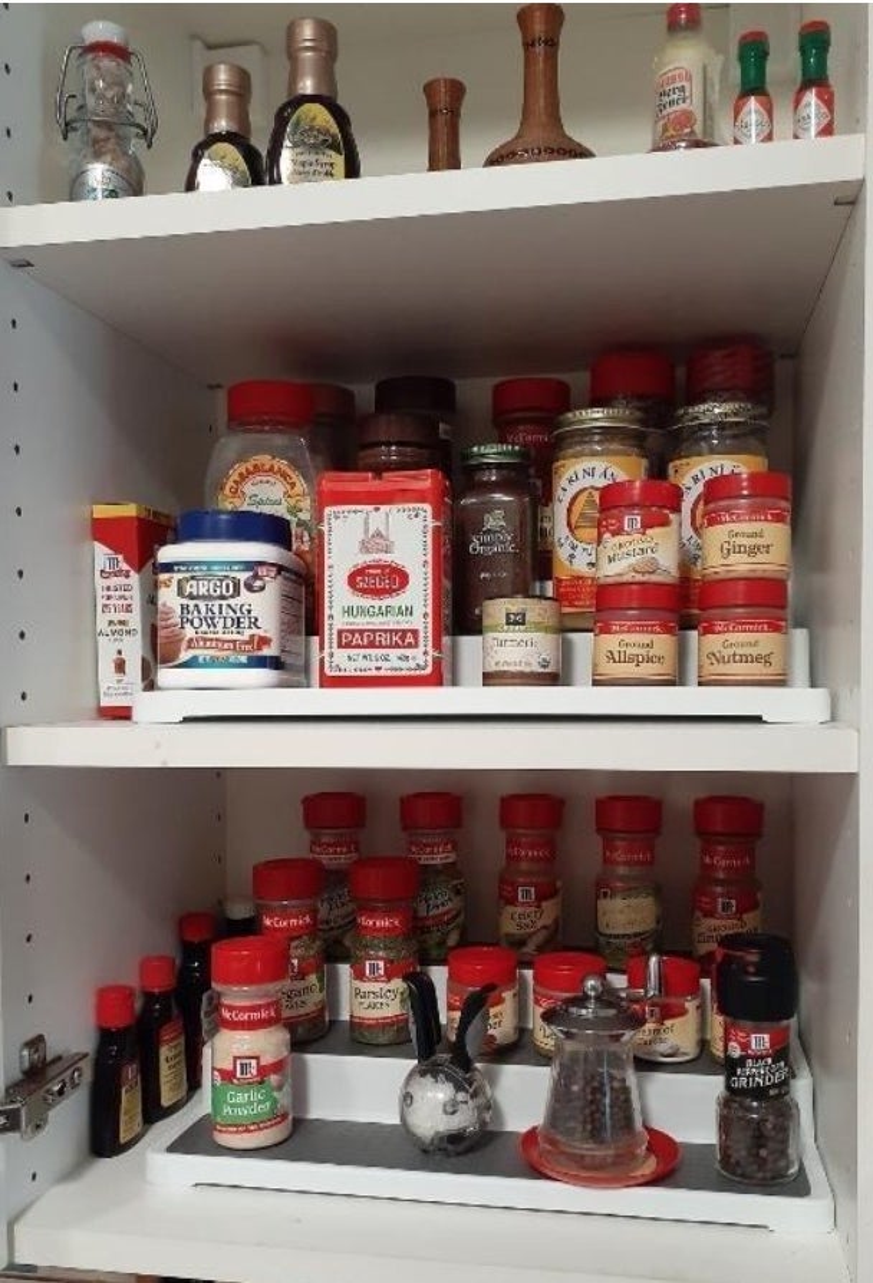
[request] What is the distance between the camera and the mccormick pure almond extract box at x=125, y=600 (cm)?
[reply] 95.4 centimeters.
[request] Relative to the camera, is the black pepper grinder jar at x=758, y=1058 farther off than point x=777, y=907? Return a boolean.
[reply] False
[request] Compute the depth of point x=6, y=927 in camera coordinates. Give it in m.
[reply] 0.875 meters.
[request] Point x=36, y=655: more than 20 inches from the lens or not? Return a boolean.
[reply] True
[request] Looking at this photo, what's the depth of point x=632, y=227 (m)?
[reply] 0.849 meters.
